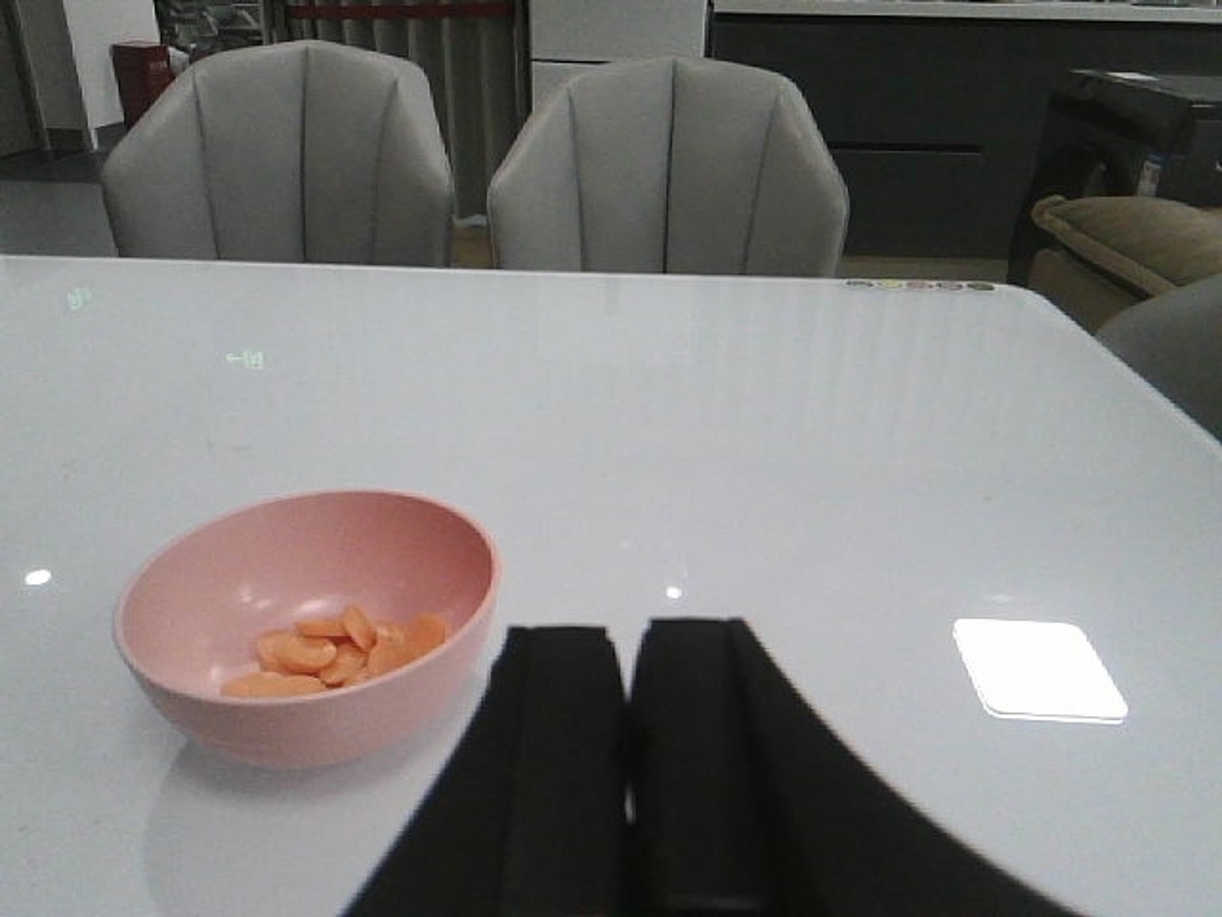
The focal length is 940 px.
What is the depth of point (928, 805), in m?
0.33
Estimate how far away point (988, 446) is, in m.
0.59
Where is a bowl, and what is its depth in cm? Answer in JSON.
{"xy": [281, 562], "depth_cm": 39.7}
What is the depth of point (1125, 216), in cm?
144.4
